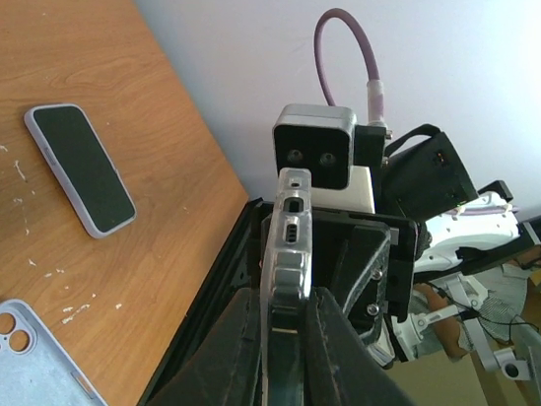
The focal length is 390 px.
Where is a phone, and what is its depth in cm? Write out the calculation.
Pixel: (61, 130)
Opposite edges: (47, 104), (118, 229)
Size in pixels = √((118 − 47)² + (229 − 104)²) = 144 px
Physical size ≈ 15.3 cm
Depth = focal length × physical size ÷ size in pixels = 390 × 15.3 ÷ 144 = 41.4 cm
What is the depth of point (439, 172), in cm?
27.5
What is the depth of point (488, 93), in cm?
69.7
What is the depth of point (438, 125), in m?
0.74
